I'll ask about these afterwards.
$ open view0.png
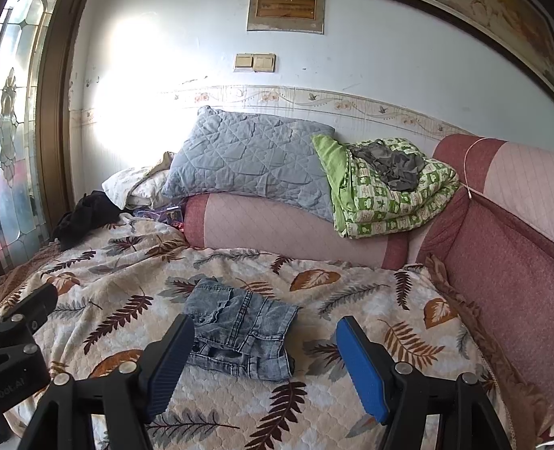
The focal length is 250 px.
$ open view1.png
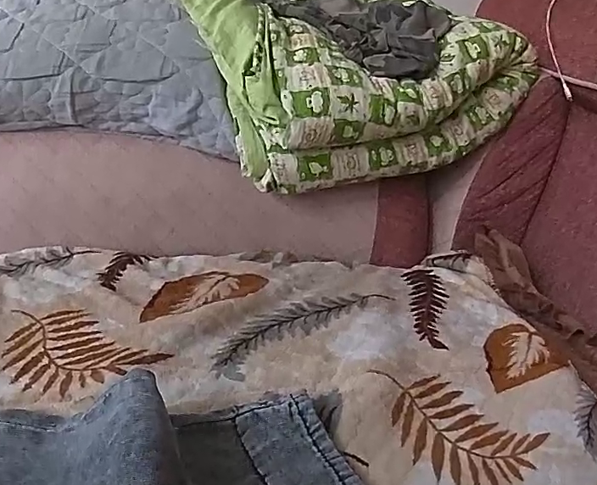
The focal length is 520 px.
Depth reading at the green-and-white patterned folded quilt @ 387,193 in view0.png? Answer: around 66.5 cm
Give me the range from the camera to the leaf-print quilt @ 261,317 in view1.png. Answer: around 55.5 cm
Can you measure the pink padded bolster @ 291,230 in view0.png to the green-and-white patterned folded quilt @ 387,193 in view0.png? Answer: around 32.1 cm
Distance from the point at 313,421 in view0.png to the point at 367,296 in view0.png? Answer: around 38.8 cm
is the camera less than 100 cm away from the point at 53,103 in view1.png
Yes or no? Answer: yes
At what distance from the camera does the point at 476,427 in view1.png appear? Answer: around 43.2 cm
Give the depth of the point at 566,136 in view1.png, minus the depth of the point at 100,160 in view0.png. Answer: -31.0 cm
